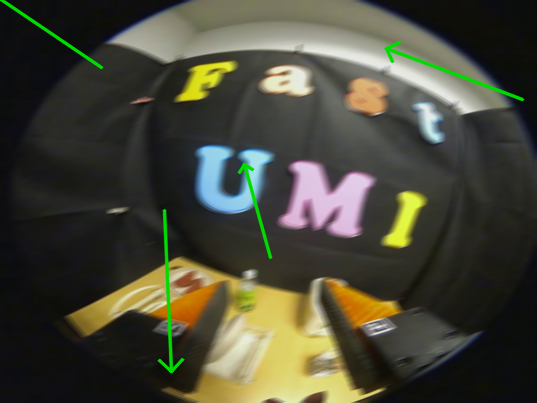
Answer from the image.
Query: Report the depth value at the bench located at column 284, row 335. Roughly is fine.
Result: 419 mm
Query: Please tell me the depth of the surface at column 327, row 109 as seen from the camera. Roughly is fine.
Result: 649 mm
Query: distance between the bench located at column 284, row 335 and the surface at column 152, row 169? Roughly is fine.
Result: 1020 mm
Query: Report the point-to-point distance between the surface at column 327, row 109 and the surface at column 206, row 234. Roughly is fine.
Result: 833 mm
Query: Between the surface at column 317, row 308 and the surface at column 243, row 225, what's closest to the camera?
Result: the surface at column 317, row 308
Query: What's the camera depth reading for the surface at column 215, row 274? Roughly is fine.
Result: 729 mm
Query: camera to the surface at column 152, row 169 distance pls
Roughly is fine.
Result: 812 mm
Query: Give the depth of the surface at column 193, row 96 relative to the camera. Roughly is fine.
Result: 727 mm
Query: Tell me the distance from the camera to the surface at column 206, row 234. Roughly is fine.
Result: 809 mm
